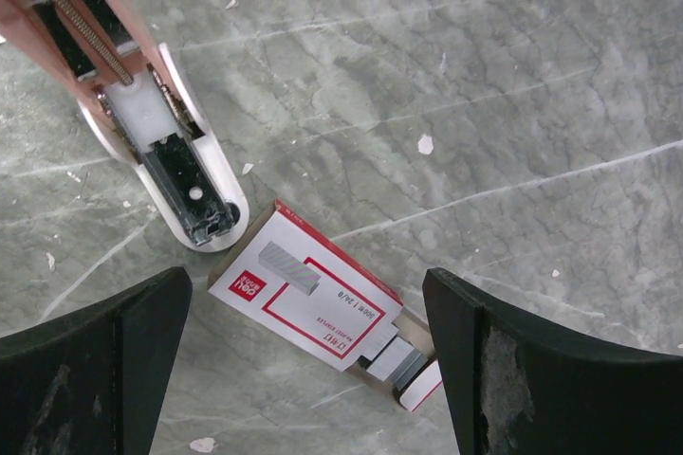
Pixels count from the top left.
Q1. For alignment with the box @ (286, 277), what lateral step should the arm take?
A1. Something like 0.6 centimeters to the left.

